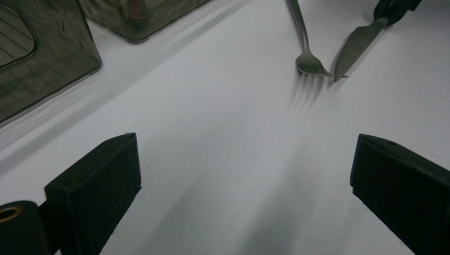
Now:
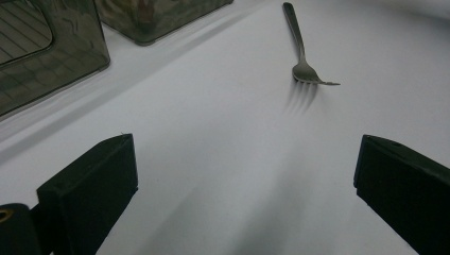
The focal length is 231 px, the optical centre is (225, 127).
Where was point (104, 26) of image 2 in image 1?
[93, 24]
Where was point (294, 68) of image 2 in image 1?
[297, 59]
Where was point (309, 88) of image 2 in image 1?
[314, 81]
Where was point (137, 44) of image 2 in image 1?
[129, 42]
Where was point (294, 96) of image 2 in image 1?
[298, 90]
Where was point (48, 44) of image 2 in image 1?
[32, 48]
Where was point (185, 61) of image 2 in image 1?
[181, 57]
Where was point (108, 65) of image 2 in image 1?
[100, 67]
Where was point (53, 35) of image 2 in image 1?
[35, 39]
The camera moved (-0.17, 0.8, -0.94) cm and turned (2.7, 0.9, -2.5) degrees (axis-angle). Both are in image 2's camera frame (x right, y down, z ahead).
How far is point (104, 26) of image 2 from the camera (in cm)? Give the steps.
Match in image 1: (93, 24)
Lens distortion: small
With the camera's turn undone = (93, 24) rotated by (-2.7, -0.9, 2.5) degrees = (95, 30)
Shift in x = 95 − 104 = -9 px, too small to triangulate
Depth by eye ≈ 22.0 cm
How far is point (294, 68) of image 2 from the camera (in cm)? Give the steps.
Match in image 1: (297, 59)
Lens distortion: small
With the camera's turn undone = (297, 59) rotated by (-2.7, -0.9, 2.5) degrees = (295, 74)
Shift in y = 74 − 68 = 6 px, too small to triangulate
Depth by eye ≈ 21.8 cm
